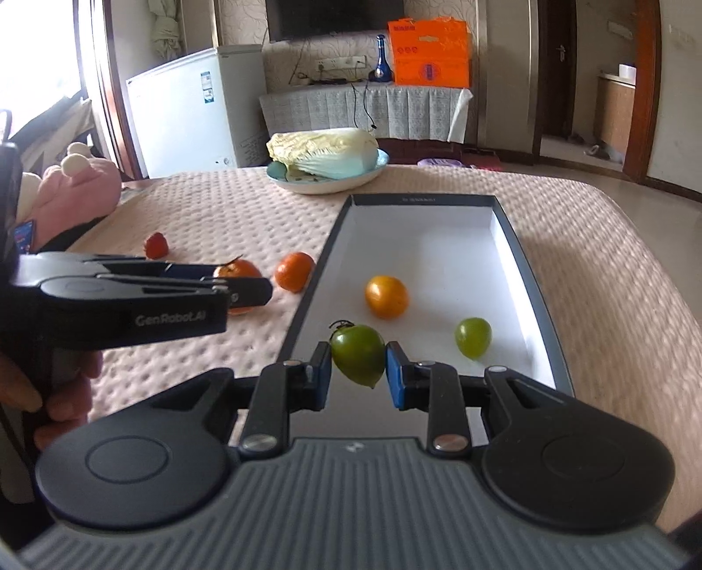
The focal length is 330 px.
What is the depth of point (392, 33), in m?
1.362
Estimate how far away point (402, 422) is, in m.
0.190
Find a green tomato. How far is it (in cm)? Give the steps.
Position in the image: (357, 359)
Edges: (344, 376), (373, 329)
Apparent size = sqrt((373 - 344)^2 + (376 - 329)^2) = 55 px
Real size ≈ 2.5 cm
Depth = focal length * real size / apparent size = 330 * 2.5 / 55 = 15.0 cm
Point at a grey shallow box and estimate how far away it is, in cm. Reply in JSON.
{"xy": [544, 302], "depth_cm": 21.3}
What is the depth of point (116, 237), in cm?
44.4
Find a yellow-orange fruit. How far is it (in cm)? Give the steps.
Position in the image: (387, 296)
Edges: (364, 297), (409, 297)
Apparent size = 409 - 364 = 45 px
Real size ≈ 3.6 cm
Depth = focal length * real size / apparent size = 330 * 3.6 / 45 = 26.4 cm
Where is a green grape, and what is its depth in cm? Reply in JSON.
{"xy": [473, 337], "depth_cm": 21.3}
